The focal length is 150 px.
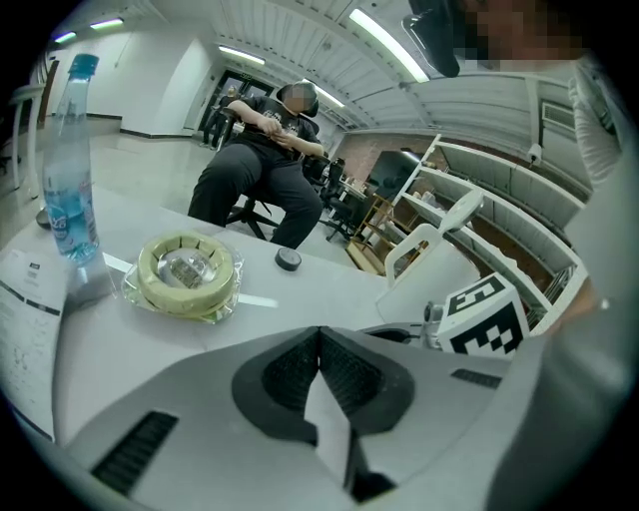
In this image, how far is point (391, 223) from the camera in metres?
1.84

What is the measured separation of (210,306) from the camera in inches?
5.66

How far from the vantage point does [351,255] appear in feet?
5.91

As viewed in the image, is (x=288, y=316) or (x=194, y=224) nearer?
(x=288, y=316)

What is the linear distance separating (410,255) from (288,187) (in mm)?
1374

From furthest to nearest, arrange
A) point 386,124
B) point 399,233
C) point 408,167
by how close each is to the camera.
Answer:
point 386,124 → point 408,167 → point 399,233

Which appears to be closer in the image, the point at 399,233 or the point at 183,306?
the point at 183,306

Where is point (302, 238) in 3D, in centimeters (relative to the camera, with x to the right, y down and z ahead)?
(-7.7, -8.3, 73.4)

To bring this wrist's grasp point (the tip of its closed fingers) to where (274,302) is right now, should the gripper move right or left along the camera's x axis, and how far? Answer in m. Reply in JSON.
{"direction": "left", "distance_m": 0.077}

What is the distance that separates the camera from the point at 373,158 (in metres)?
3.22

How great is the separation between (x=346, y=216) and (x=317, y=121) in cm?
448.7

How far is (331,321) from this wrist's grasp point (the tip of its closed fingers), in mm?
167

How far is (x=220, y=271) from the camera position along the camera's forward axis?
0.17 m

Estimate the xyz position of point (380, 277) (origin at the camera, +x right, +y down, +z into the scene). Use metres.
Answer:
(0.249, 0.092, 0.568)

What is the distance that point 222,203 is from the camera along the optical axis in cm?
43.8

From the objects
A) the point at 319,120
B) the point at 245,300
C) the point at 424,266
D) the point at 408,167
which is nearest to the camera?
the point at 245,300

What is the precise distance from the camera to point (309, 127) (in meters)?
0.89

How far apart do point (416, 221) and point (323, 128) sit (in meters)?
4.50

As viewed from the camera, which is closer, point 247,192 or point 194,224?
point 194,224

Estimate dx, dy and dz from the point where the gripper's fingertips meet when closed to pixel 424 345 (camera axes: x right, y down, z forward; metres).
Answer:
(0.093, 0.033, 0.002)

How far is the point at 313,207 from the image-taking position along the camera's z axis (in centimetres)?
68.8

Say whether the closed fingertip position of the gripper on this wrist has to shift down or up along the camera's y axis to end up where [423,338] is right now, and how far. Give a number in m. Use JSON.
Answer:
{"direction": "down", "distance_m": 0.030}

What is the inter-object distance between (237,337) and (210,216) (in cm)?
42.9

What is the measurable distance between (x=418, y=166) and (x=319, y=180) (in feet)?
7.73

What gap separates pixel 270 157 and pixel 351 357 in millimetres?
861

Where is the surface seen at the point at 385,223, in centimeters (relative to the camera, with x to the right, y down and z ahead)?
(91.7, -42.9, 191.1)

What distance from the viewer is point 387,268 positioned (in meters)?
0.37
